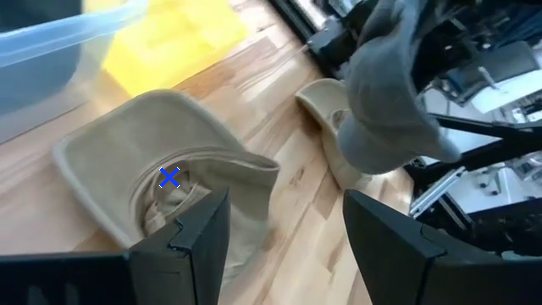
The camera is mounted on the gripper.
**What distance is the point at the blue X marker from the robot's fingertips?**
23.4 cm

